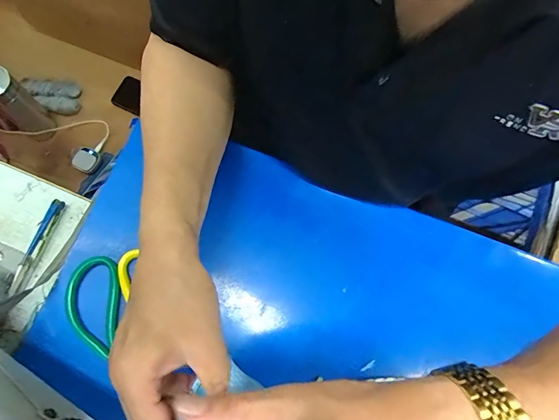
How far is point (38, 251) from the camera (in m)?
0.387
